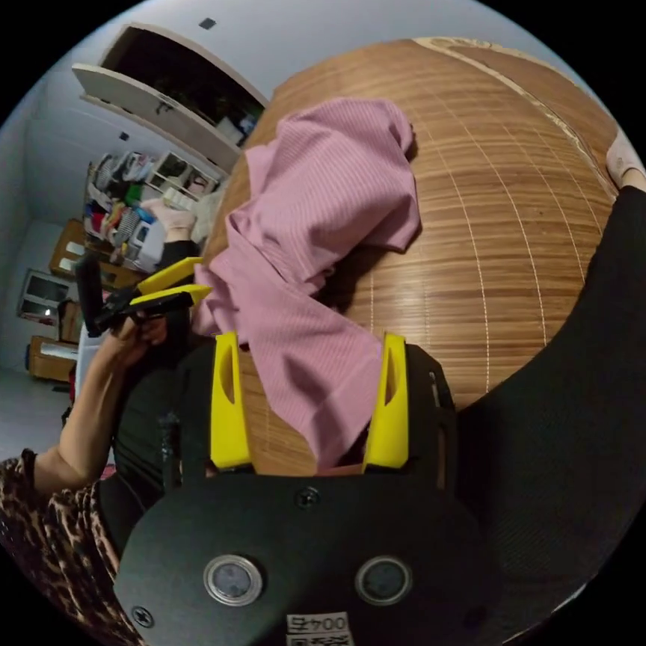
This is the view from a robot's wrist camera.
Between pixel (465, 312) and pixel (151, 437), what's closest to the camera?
Pixel (465, 312).
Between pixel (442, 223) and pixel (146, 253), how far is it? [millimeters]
2956 mm.
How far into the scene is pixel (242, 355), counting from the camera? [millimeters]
286 mm.
